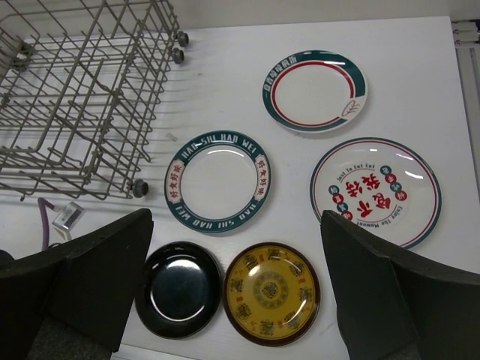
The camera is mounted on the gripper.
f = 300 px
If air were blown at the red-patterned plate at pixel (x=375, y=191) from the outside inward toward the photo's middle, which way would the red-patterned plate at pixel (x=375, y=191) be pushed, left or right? left
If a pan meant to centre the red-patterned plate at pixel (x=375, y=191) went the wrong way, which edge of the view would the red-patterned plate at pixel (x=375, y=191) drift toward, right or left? right
